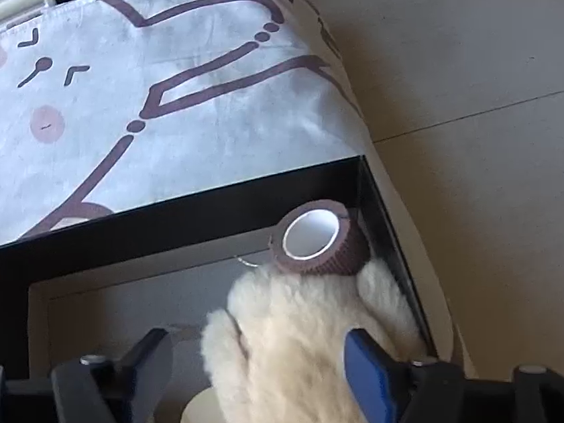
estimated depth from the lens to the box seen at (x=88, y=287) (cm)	28
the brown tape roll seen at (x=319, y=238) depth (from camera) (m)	0.23
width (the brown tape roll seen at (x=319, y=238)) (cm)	5
